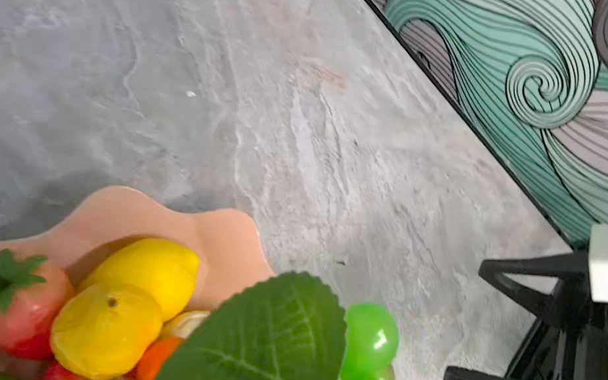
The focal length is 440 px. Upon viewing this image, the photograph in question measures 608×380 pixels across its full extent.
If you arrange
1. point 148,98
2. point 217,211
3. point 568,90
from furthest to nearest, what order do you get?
point 568,90
point 148,98
point 217,211

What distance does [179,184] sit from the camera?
48.2 centimetres

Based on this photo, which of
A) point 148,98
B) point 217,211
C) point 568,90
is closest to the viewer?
point 217,211

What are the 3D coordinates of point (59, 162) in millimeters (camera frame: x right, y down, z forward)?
(-208, -24, 464)

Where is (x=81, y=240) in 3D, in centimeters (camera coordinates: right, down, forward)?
(-16.0, 3.5, 39.1)

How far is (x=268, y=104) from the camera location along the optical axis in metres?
0.550

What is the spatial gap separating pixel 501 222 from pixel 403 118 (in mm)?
194

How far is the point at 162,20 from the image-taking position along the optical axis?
56.1 centimetres

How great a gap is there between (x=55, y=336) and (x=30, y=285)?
0.038 meters

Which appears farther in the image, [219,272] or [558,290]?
[219,272]

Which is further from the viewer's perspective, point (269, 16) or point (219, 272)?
point (269, 16)

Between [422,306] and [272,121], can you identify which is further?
[272,121]

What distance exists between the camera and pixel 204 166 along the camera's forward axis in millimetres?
497

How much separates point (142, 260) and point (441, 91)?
1.531ft

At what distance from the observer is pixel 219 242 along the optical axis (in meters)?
0.418

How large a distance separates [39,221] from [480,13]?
1.888ft

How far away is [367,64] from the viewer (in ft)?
2.053

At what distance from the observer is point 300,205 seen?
50.5 centimetres

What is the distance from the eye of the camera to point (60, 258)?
15.14 inches

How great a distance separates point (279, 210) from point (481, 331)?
0.886ft

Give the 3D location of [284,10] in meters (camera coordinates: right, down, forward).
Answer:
(-0.020, -0.228, 0.623)

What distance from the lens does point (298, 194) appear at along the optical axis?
509 mm

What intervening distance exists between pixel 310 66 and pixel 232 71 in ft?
0.328
